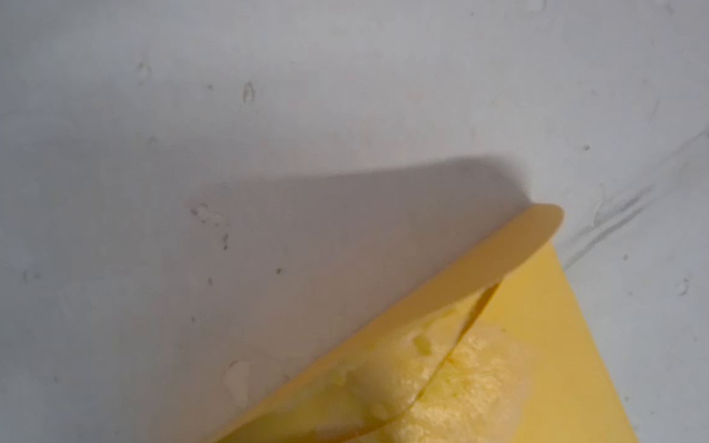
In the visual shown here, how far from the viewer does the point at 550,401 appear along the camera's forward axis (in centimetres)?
11.6

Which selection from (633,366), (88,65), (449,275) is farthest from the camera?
(633,366)

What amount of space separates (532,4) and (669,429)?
0.118 m

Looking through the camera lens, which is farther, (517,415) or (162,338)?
(517,415)

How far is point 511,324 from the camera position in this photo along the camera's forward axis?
0.110 m

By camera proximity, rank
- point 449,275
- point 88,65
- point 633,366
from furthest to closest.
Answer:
1. point 633,366
2. point 449,275
3. point 88,65

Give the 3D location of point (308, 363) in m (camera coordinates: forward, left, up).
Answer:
(0.097, 0.011, -0.032)

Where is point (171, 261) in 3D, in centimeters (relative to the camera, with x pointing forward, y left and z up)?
(8.6, 4.0, -0.8)

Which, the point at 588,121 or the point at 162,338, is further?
the point at 588,121

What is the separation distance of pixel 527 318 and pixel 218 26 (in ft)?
0.319

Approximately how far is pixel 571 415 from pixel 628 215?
52mm

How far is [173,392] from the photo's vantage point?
0.289 feet

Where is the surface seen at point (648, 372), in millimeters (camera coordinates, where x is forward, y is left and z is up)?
(125, -81, -41)

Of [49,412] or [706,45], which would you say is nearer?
[49,412]

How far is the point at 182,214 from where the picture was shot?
0.086 metres

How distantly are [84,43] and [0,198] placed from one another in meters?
0.034

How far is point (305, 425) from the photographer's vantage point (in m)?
0.096

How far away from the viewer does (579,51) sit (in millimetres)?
108

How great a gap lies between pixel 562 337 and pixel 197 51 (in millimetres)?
110

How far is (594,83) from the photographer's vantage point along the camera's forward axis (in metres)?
0.110

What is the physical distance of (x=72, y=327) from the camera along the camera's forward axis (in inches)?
3.17

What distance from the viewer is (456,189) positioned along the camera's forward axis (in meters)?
0.102

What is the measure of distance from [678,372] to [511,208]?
0.072m
